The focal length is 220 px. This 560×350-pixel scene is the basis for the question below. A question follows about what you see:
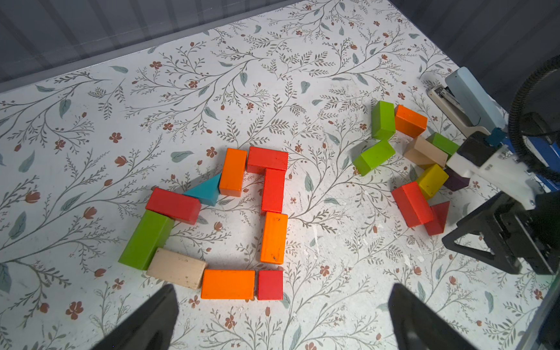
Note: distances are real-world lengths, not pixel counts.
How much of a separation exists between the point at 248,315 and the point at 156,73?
392 mm

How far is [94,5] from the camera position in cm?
34.8

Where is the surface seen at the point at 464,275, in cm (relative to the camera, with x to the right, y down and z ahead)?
(28.3, 14.4, 33.1)

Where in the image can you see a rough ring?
(273, 238)

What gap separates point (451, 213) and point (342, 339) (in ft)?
0.88

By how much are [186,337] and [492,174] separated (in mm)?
407

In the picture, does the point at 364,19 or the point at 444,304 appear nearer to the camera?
the point at 444,304

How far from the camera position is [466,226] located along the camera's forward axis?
0.942 feet

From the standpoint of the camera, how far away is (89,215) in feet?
0.94

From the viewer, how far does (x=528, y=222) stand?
9.17 inches

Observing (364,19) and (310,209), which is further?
(364,19)

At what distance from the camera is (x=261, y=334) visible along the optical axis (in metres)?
0.27

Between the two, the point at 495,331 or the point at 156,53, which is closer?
the point at 495,331

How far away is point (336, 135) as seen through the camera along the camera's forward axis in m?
0.39

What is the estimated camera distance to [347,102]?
424 millimetres

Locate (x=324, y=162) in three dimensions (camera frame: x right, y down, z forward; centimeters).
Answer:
(7.6, -2.0, 36.7)

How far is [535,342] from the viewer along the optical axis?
310mm

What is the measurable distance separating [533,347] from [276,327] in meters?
0.37
